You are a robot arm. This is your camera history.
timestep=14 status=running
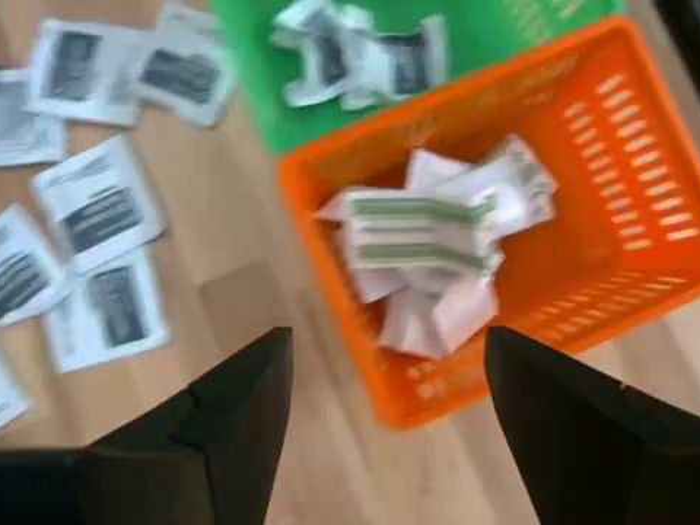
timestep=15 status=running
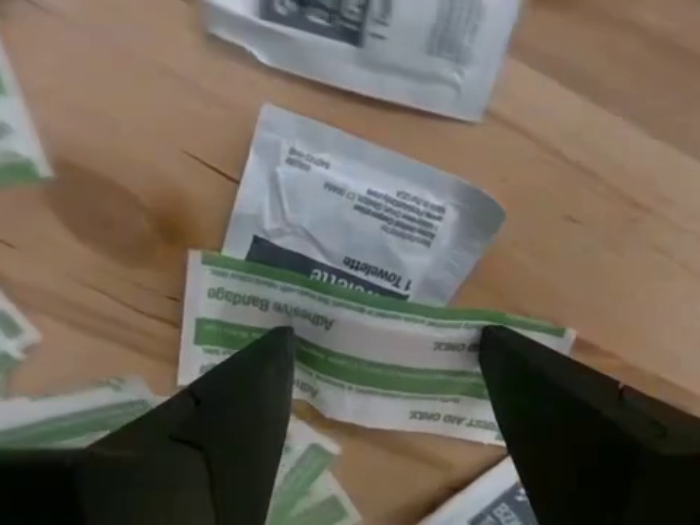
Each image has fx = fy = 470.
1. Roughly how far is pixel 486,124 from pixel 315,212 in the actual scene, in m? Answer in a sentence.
Measured in 3D, the distance from pixel 486,124 to pixel 315,212 is 0.038 meters.
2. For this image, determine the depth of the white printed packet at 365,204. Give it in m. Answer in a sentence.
Measured from the camera, the white printed packet at 365,204 is 0.099 meters away.
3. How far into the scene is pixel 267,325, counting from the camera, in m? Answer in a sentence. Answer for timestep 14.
Looking through the camera, pixel 267,325 is about 0.231 meters away.
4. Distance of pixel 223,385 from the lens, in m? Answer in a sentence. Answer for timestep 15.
The distance between the camera and pixel 223,385 comes out to 0.075 meters.
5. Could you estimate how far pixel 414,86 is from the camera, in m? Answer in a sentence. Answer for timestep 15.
The z-distance from the camera to pixel 414,86 is 0.091 meters.
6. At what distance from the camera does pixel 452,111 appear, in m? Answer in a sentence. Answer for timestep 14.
Looking through the camera, pixel 452,111 is about 0.195 meters away.
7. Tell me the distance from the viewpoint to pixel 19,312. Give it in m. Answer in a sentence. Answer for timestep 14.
Looking through the camera, pixel 19,312 is about 0.230 meters away.
